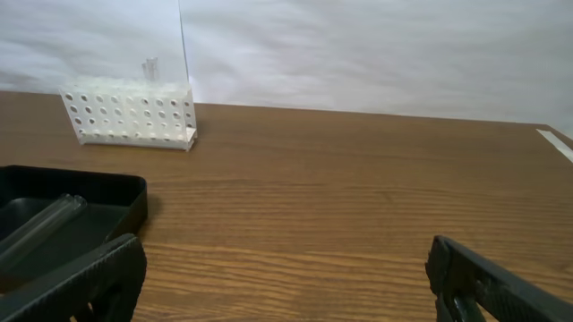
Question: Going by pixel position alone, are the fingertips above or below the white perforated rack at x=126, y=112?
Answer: below

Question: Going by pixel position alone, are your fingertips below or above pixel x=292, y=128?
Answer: below

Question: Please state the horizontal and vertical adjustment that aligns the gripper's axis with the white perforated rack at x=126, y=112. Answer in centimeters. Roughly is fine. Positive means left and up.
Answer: [25, -7]

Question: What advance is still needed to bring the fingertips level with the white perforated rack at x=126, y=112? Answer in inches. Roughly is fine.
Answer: 14

